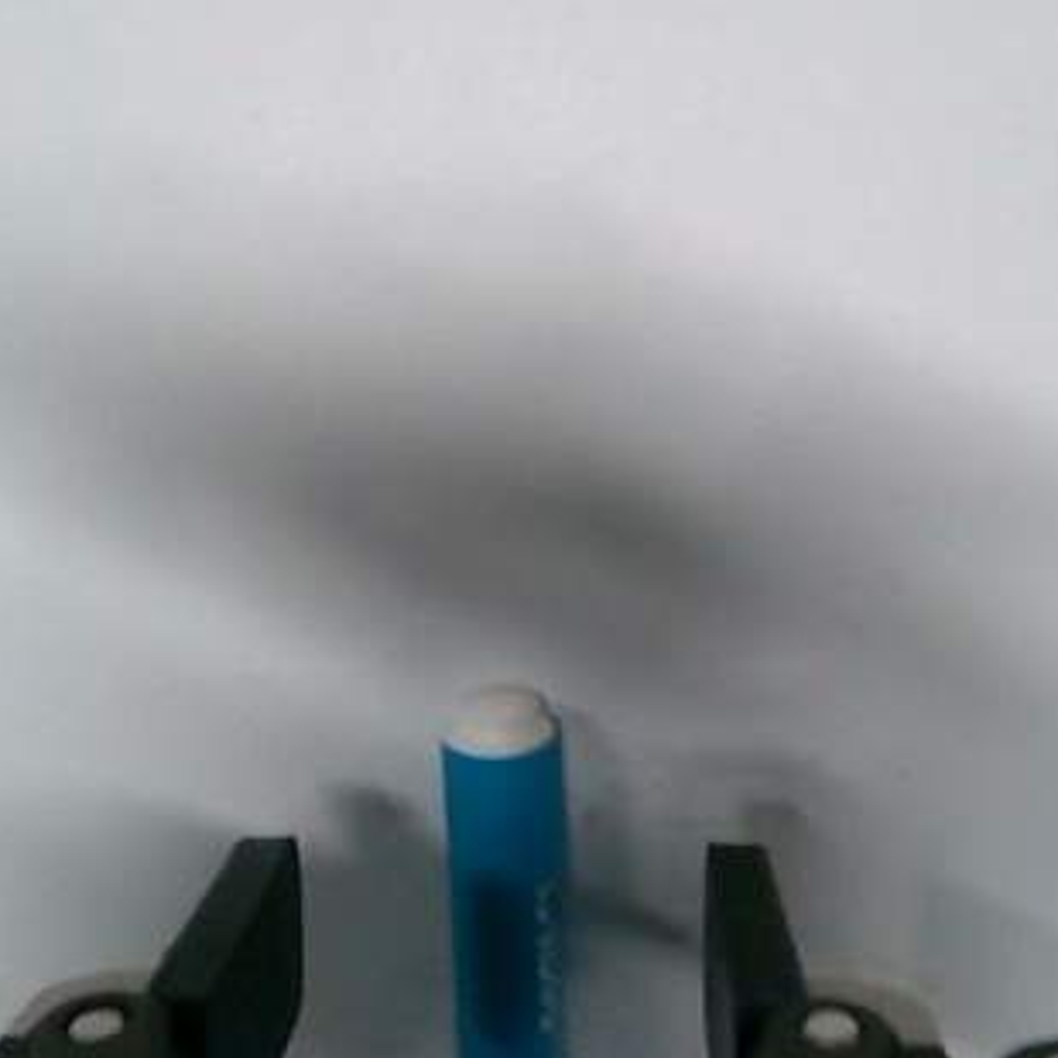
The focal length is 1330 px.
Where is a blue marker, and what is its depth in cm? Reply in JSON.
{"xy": [501, 748], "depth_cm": 18.0}
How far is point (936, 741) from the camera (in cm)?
18.7
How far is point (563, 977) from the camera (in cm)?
18.6
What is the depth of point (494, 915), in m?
0.178
